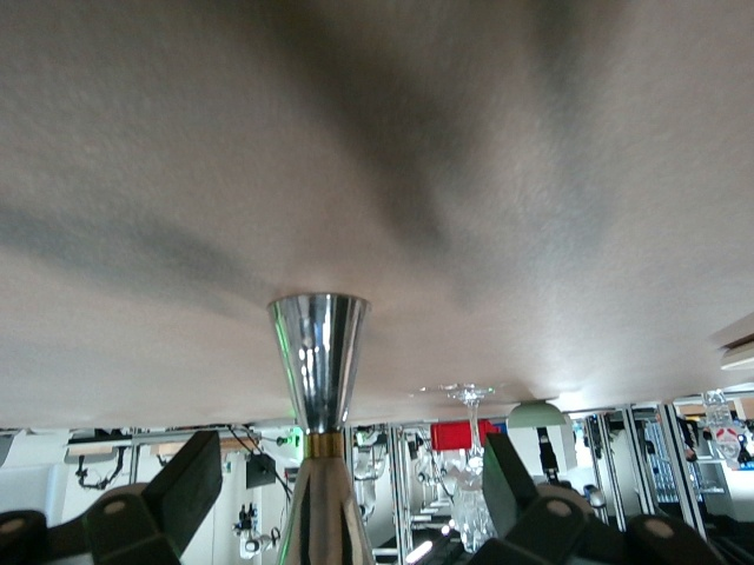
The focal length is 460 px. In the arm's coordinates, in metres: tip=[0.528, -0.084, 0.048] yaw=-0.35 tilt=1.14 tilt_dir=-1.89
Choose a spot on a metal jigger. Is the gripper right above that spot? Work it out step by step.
Metal jigger: at (318, 326)
Going straight down, the gripper lands at: (352, 460)
Offset right in the image: about -0.009 m
Offset up in the image: about 0.012 m
Image right, in the arm's axes = (cos(yaw), sin(yaw)) = (cos(-0.35), sin(-0.35)) = (0.939, -0.343)
Image up, in the arm's axes = (-sin(yaw), cos(yaw)) = (0.343, 0.939)
Move = offset right * image right + offset up * image up = -0.009 * (0.939, -0.343) + 0.012 * (0.343, 0.939) = (-0.004, 0.014) m
New position = tip + move = (0.528, -0.084) + (-0.004, 0.014) = (0.524, -0.070) m
Length of the move = sqrt((-0.004)^2 + 0.014^2) = 0.015 m
Lined up (within 0.02 m)? 0.015 < 0.02, so yes
